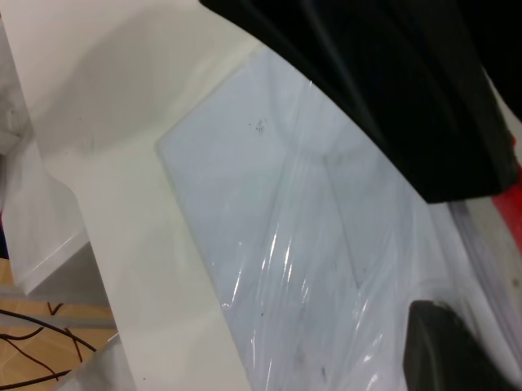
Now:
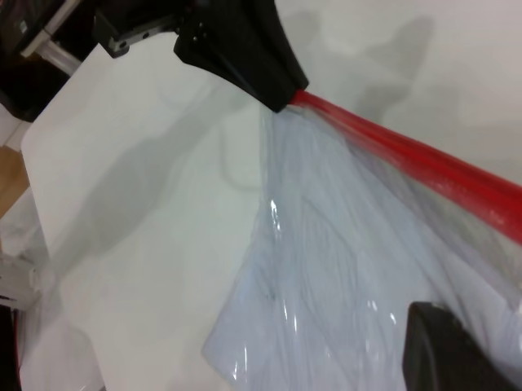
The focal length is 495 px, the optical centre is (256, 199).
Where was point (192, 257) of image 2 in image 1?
[201, 109]
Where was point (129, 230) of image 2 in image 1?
[121, 69]
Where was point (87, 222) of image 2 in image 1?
[69, 55]
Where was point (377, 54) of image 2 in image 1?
out of view
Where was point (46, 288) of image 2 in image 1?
[27, 132]
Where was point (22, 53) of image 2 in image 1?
out of view
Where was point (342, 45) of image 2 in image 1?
out of view
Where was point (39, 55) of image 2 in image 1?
out of view
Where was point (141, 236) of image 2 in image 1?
[137, 78]
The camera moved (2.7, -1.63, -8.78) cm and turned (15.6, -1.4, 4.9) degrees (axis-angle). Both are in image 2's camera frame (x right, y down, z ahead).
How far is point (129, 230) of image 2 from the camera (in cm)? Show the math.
Same point in image 1: (121, 69)
Lens distortion: small
With the camera's turn undone = (121, 69) rotated by (-15.6, 1.4, -4.9) degrees = (133, 218)
Disparity in y = 218 - 230 = -12 px
Pixels from centre = 218 - 199 = 19 px
Depth = (focal length · move down - pixels from centre · move ahead) / disparity = (495 · (-1.63) - 19 · (-8.78)) / (-12) = (-806.85 - (-166.82)) / (-12) = -640.03 / (-12) = 53.3 cm
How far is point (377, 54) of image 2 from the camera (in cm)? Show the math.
Same point in image 1: out of view, so can't triangulate
Estimated depth ≈ 42.4 cm
